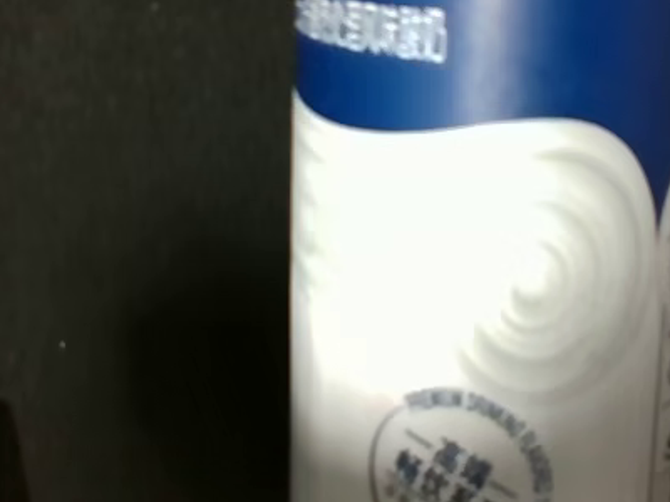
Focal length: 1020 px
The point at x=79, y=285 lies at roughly 15.4 centimetres from the camera.
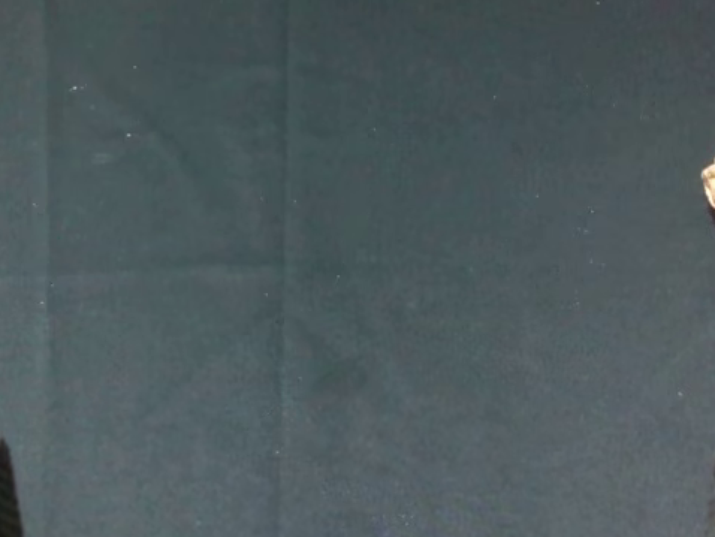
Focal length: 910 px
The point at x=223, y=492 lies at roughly 34.9 centimetres from the camera.
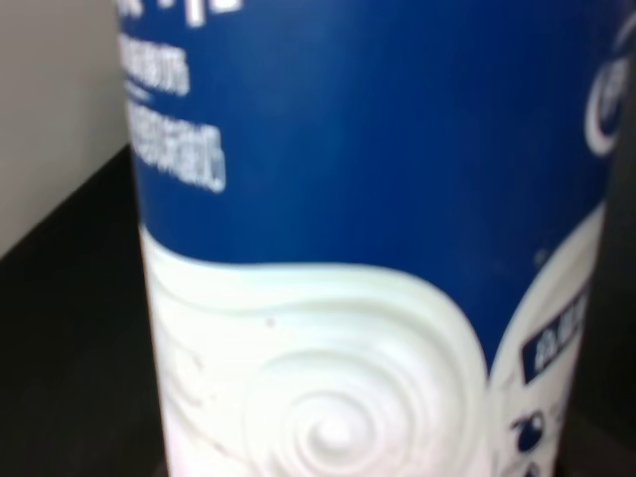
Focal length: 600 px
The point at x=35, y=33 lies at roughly 56.9 centimetres from the camera.
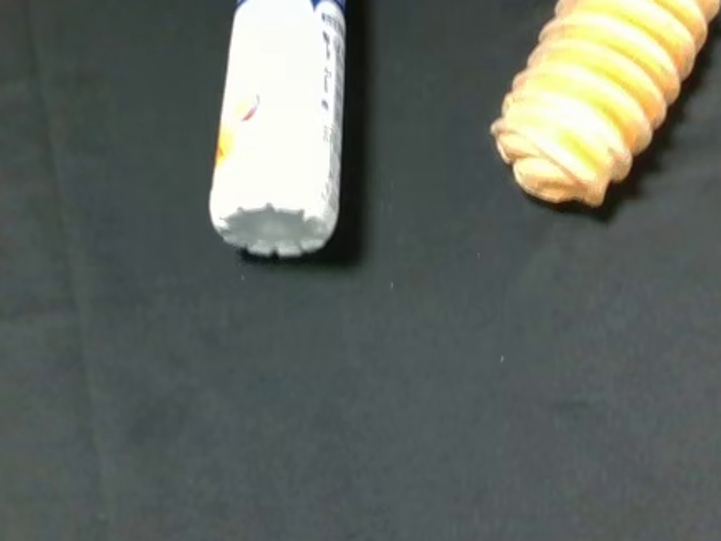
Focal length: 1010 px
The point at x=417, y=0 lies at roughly 48.5 centimetres from the camera.
